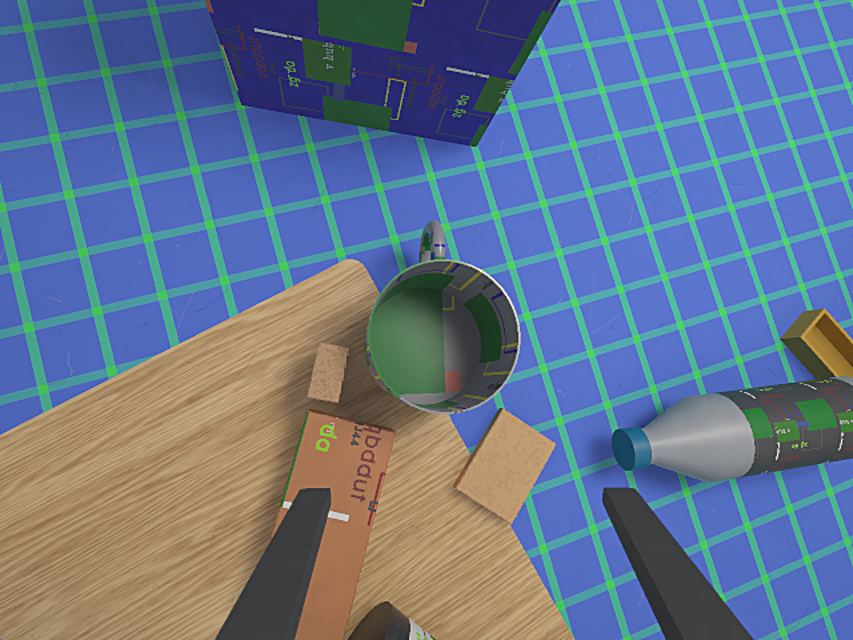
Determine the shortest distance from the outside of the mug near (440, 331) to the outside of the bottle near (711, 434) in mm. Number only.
108
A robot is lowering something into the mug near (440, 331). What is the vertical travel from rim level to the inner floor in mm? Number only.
78
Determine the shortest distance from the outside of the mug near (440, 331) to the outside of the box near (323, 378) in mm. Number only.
11
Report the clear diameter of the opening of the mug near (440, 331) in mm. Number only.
91
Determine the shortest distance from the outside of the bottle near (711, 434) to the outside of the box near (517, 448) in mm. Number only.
42
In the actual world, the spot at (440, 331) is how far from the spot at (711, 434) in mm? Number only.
204
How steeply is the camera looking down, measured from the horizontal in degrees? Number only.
78
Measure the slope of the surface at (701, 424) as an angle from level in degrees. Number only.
39
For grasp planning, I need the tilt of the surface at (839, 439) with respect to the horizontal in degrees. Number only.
18
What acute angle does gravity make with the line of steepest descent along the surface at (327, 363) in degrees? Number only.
90
